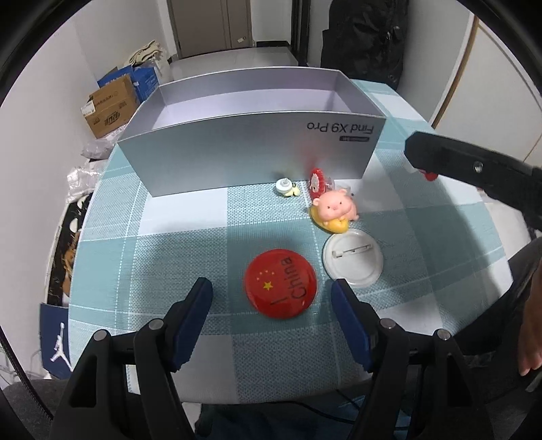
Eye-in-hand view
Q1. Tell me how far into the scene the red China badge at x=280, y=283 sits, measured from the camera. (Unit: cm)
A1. 12 centimeters

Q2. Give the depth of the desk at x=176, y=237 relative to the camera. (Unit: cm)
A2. 14 centimeters

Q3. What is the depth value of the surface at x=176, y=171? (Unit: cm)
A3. 14 centimeters

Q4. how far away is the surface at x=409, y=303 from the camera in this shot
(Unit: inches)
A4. 4 inches

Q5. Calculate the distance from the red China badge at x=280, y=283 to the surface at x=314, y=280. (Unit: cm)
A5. 2 centimeters

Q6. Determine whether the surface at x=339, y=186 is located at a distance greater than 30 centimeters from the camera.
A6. No

